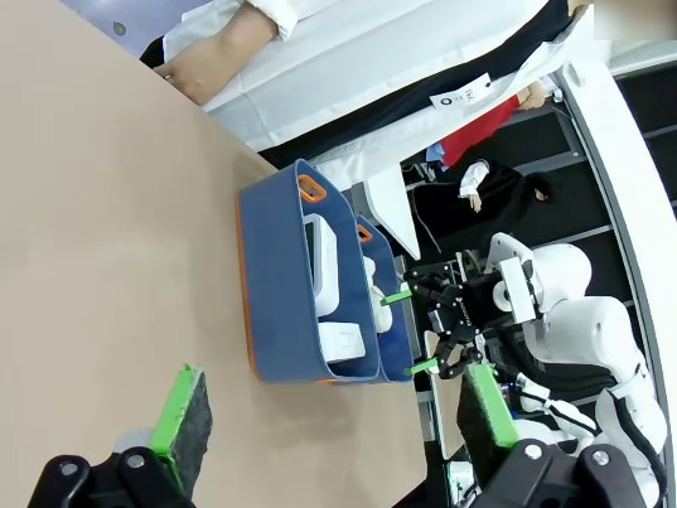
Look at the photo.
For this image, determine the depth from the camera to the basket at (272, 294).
about 51.5 centimetres
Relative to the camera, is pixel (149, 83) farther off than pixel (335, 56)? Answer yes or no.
no
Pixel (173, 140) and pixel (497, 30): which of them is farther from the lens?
pixel (497, 30)
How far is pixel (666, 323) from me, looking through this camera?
about 384.7 centimetres
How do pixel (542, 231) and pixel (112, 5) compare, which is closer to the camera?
pixel (112, 5)
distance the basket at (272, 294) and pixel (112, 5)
about 176.6 centimetres
